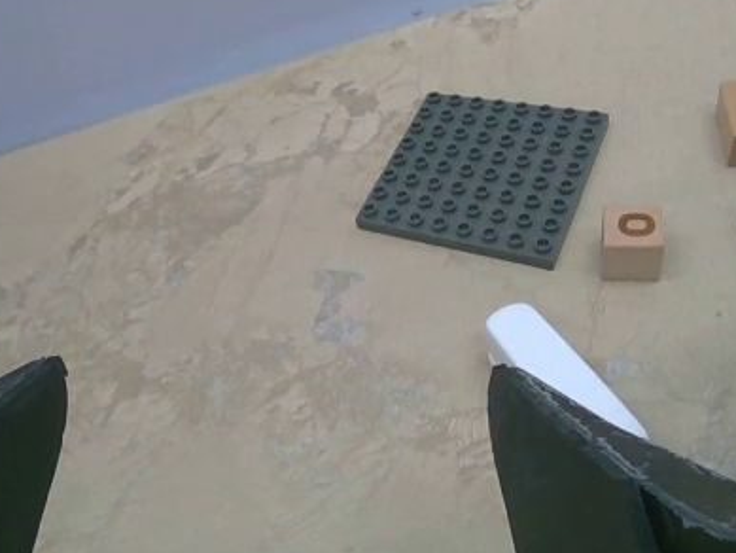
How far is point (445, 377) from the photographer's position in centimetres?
40.6

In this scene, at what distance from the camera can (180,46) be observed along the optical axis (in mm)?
632

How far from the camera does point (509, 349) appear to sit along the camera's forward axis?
362 mm

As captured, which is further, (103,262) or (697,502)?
(103,262)

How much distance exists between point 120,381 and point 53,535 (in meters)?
0.096

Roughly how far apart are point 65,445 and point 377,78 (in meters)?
0.351

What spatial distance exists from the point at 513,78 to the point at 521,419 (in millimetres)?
457

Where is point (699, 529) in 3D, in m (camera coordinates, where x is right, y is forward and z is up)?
(0.032, 0.074, -0.025)

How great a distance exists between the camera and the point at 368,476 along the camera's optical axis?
37.9cm

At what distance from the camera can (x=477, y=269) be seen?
44.6 cm

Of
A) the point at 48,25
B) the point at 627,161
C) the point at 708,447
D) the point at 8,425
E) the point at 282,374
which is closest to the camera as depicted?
the point at 8,425

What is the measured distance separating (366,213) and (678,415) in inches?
8.50

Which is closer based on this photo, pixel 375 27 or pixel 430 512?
pixel 430 512

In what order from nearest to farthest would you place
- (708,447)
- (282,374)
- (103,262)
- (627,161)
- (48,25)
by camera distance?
(708,447)
(282,374)
(627,161)
(103,262)
(48,25)

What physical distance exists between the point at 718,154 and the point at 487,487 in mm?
256

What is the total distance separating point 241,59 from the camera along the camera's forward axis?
63.9 centimetres

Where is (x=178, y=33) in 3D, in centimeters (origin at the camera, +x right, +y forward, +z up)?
(-16.4, 62.3, 21.0)

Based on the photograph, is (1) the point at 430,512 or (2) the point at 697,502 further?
(1) the point at 430,512

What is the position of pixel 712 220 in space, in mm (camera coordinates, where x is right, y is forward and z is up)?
(196, 434, 32)

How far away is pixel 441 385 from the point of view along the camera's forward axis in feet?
1.321

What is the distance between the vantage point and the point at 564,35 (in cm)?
56.4

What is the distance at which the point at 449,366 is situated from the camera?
40.9 centimetres

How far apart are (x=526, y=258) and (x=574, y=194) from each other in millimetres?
55
